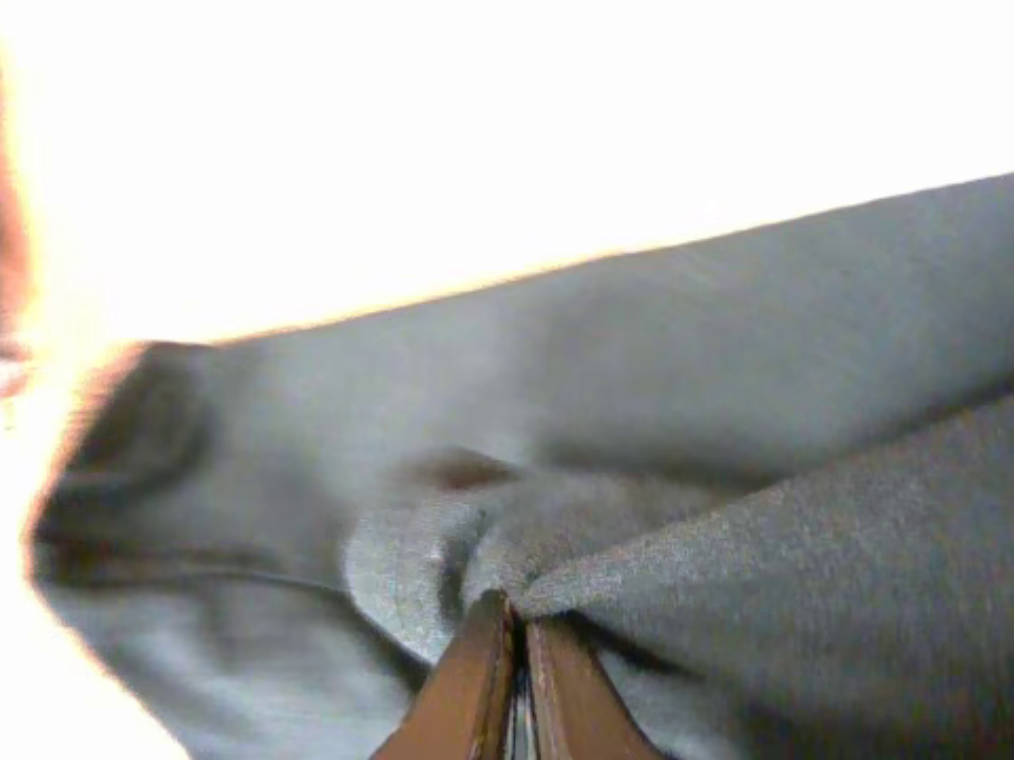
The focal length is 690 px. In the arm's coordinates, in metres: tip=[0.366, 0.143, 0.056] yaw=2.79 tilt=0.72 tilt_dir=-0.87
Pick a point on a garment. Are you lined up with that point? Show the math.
Garment: pixel (846, 509)
Where the gripper would land if it went straight down: (709, 516)
Offset right in the image ~ 0.029 m
Offset up in the image ~ 0.008 m
Image right, in the arm's axes = (cos(yaw), sin(yaw)) = (cos(2.79), sin(2.79)) = (-0.939, 0.344)
Image up, in the arm's axes = (-sin(yaw), cos(yaw)) = (-0.344, -0.939)
Move = offset right * image right + offset up * image up = 0.029 * (-0.939, 0.344) + 0.008 * (-0.344, -0.939) = (-0.030, 0.002) m
New position = tip + move = (0.366, 0.143) + (-0.030, 0.002) = (0.336, 0.145) m
Length of the move = sqrt((-0.030)**2 + 0.002**2) = 0.030 m
Lined up (within 0.02 m)? 0.030 >= 0.02, so no
